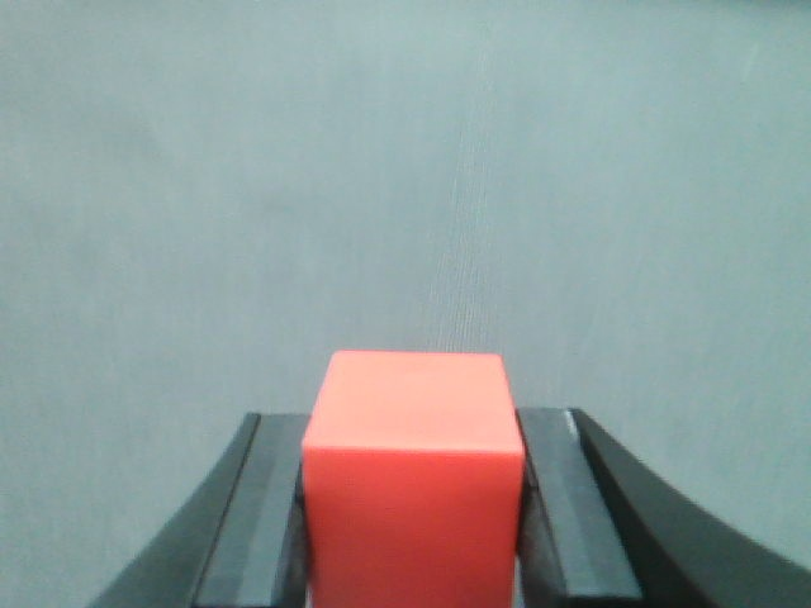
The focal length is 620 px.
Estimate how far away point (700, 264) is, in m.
0.458
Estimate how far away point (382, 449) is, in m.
0.093
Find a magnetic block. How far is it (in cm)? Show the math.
Pixel: (412, 443)
Edges: (303, 479), (521, 479)
Size in the image = 521 - 303 = 218 px
True size ≈ 3.3 cm
Distance = focal length · true size / size in the image = 620 · 3.3 / 218 = 9.4 cm
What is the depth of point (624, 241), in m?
0.476
